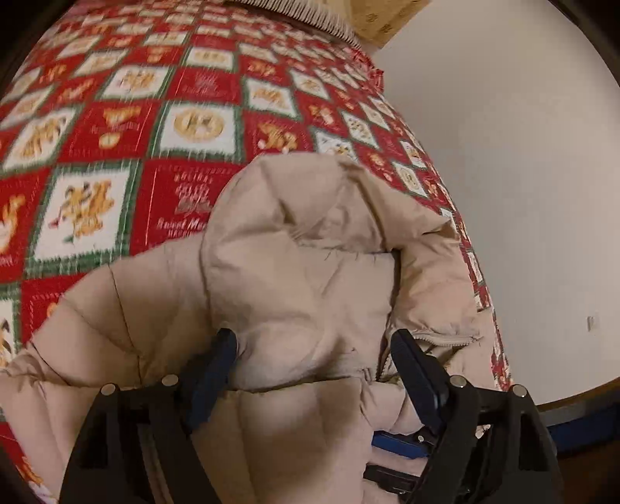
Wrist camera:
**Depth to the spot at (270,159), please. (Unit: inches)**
6 inches

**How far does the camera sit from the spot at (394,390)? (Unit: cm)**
15 centimetres

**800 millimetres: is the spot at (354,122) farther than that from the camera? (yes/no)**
no

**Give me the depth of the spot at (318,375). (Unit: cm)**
14 centimetres

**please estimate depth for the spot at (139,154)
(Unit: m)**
0.14 metres

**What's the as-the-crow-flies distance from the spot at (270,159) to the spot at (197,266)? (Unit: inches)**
3 inches

